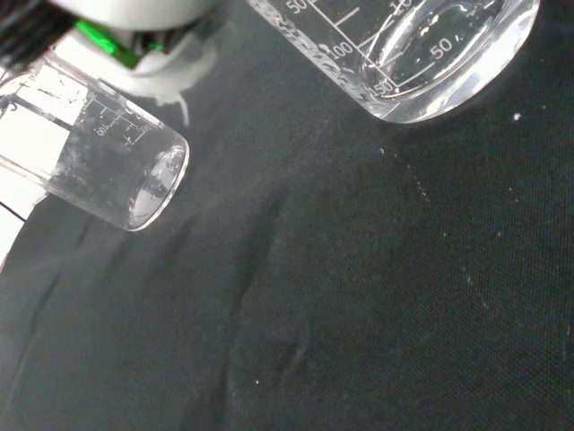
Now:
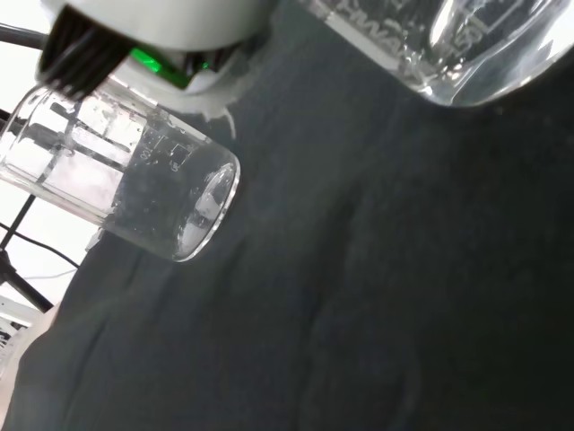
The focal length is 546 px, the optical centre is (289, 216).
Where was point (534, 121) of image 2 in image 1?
[407, 163]
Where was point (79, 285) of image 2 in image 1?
[26, 240]
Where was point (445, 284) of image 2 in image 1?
[335, 276]
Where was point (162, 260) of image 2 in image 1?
[114, 227]
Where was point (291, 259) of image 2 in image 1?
[229, 242]
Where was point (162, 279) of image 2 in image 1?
[114, 244]
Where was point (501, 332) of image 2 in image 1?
[364, 313]
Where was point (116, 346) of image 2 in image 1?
[68, 300]
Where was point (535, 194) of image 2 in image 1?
[399, 219]
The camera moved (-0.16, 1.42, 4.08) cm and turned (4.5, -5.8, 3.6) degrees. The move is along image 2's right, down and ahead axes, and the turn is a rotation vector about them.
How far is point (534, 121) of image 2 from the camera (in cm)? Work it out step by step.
Same point in image 1: (407, 163)
Lens distortion: small
Without the rotation = (407, 163) rotated by (-4.5, 5.8, -3.6) degrees = (463, 196)
Parallax in y = 196 - 121 = 75 px
Pixels from centre = 196 - 216 = -20 px
Depth = (focal length * move down - pixels from centre * move ahead) / parallax = (546 * 1.42 - (-20) * 4.08) / 75 = (775.32 - (-81.6)) / 75 = 856.92 / 75 = 11.4 cm
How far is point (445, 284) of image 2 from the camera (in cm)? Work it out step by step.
Same point in image 1: (335, 276)
Lens distortion: small
Without the rotation = (335, 276) rotated by (-4.5, 5.8, -3.6) degrees = (397, 316)
Parallax in x = 397 - 445 = -48 px
Pixels from centre = 397 - 289 = 108 px
Depth = (focal length * move right - pixels from centre * move ahead) / parallax = (546 * (-0.16) - 108 * 4.08) / (-48) = (-87.36 - 440.64) / (-48) = -528 / (-48) = 11.0 cm
